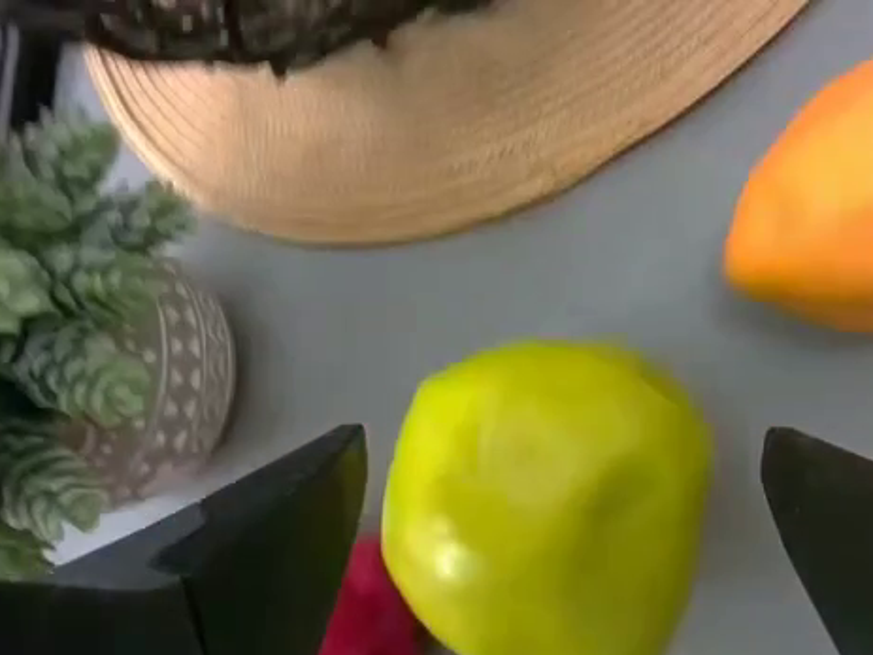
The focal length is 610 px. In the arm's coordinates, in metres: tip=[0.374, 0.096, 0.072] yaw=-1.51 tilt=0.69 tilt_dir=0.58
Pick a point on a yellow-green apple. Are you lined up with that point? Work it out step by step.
Yellow-green apple: pixel (545, 501)
Spot straight below the gripper: (575, 453)
Gap right in the image ≈ -0.005 m
Gap up in the image ≈ -0.009 m
Image right, in the arm's axes = (cos(yaw), sin(yaw)) = (cos(-1.51), sin(-1.51)) = (0.061, -0.998)
Image up, in the arm's axes = (-sin(yaw), cos(yaw)) = (0.998, 0.061)
Move = gap right × image right + gap up × image up = -0.005 × (0.061, -0.998) + (-0.009) × (0.998, 0.061) = (-0.009, 0.004) m
New position = tip + move = (0.374, 0.096) + (-0.009, 0.004) = (0.365, 0.100) m
Length of the move = √((-0.009)² + 0.004²) = 0.010 m
Lined up (within 0.02 m)? 0.010 < 0.02, so yes
